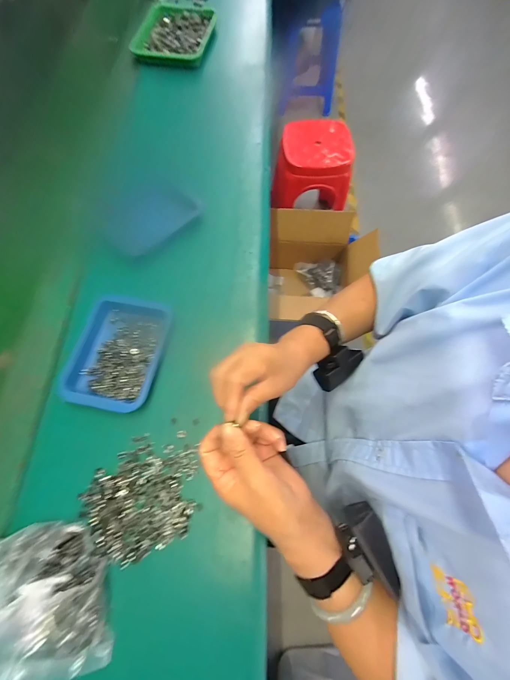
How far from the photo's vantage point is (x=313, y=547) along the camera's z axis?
0.236 meters

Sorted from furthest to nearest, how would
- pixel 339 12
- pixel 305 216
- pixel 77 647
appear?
pixel 339 12 → pixel 305 216 → pixel 77 647

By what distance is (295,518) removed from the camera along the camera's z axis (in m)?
0.239

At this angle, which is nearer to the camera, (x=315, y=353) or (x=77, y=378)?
(x=315, y=353)

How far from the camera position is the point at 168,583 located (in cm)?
71.2

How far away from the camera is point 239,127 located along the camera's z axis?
52.7 centimetres

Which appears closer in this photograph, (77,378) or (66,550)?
(66,550)

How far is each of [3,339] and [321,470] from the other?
2.149 ft

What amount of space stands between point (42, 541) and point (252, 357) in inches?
12.12

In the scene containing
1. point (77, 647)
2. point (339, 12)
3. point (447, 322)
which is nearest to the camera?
point (447, 322)

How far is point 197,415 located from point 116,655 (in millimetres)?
638

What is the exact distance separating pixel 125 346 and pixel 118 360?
0.068 feet

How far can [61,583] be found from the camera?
0.280 metres

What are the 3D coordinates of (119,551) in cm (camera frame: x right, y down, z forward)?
(-15.2, 23.7, 29.9)

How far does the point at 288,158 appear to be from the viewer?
3.221 ft

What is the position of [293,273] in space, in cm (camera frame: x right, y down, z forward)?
(18.0, -31.3, 126.5)

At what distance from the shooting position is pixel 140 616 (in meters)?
0.638

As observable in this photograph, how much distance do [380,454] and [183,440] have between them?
0.232 m

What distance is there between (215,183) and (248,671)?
3.703ft

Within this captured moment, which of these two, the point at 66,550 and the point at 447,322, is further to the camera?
the point at 66,550

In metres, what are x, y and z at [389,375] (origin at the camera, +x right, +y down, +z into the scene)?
(0.144, 0.038, 0.287)

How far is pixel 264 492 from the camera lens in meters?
0.235

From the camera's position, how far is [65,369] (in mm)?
376
